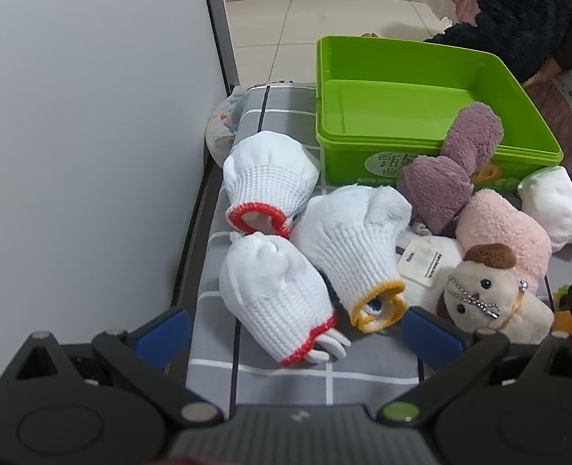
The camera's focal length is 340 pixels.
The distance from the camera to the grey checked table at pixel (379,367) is 0.226 m.
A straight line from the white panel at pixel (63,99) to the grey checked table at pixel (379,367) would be 0.351 m long.
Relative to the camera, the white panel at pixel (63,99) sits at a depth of 0.249 m.
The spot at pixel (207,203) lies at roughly 0.591 m from the camera.
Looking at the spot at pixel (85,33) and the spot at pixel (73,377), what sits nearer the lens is the spot at pixel (73,377).
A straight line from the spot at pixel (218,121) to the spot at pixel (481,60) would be 0.455 m long.
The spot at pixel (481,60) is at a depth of 0.361 m.
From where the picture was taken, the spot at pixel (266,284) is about 0.188 m away.
